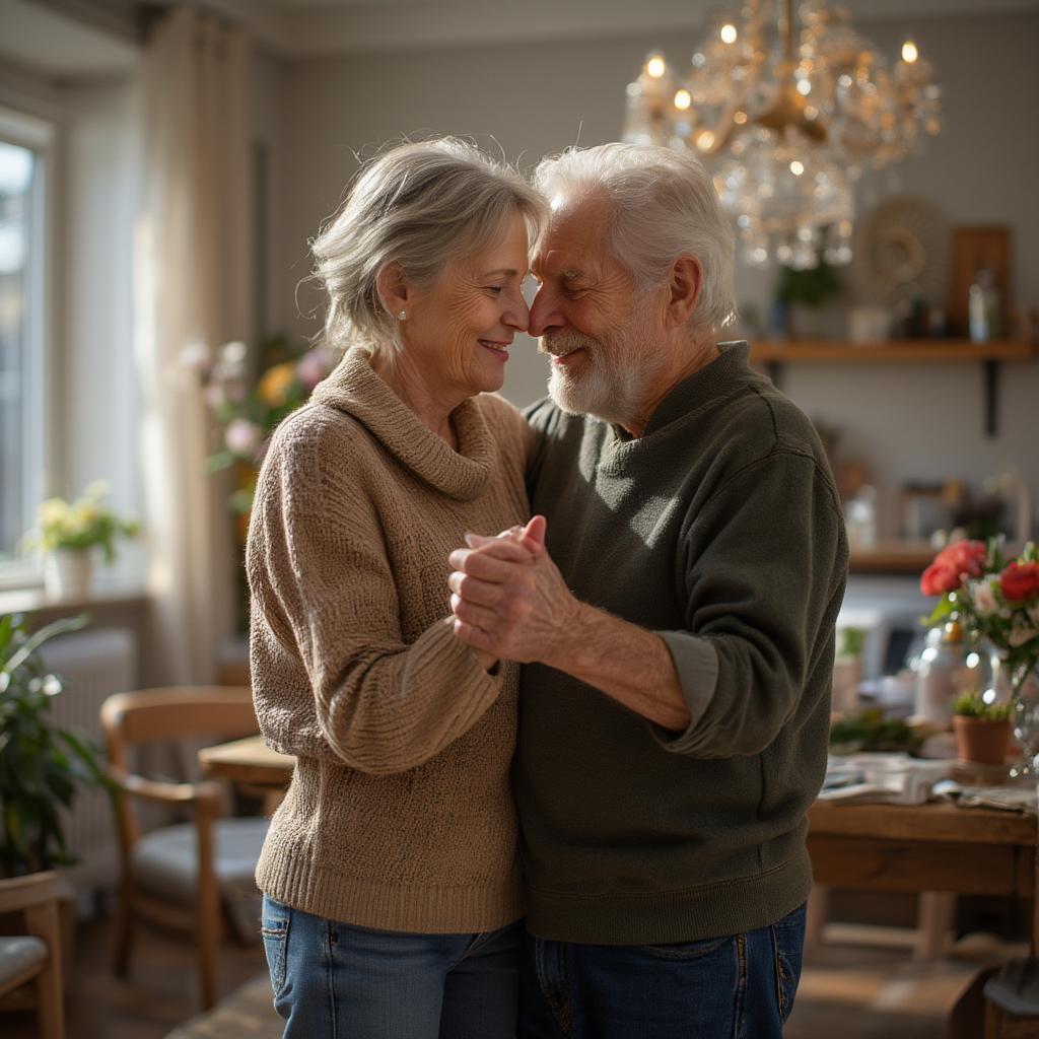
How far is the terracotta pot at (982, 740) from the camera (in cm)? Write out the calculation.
Opposite edges: (954, 736), (1010, 736)
True size ≈ 10.2 cm
Size in pixels = 1010 - 954 = 56 px
Focal length ≈ 1370 px
Distance = focal length × true size / size in pixels = 1370 × 10.2 / 56 = 249.5 cm
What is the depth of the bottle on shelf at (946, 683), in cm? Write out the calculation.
Opposite edges: (946, 625), (945, 727)
True size ≈ 21.0 cm
Size in pixels = √((946 - 945)² + (727 - 625)²) = 102 px
Distance = focal length × true size / size in pixels = 1370 × 21.0 / 102 = 282.1 cm
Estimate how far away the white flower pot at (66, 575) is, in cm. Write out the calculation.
Opposite edges: (68, 549), (68, 601)
True size ≈ 17.4 cm
Size in pixels = 601 - 549 = 52 px
Distance = focal length × true size / size in pixels = 1370 × 17.4 / 52 = 458.4 cm
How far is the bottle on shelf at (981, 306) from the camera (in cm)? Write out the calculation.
Opposite edges: (982, 269), (984, 343)
True size ≈ 30.6 cm
Size in pixels = √((984 - 982)² + (343 - 269)²) = 74 px
Distance = focal length × true size / size in pixels = 1370 × 30.6 / 74 = 566.5 cm
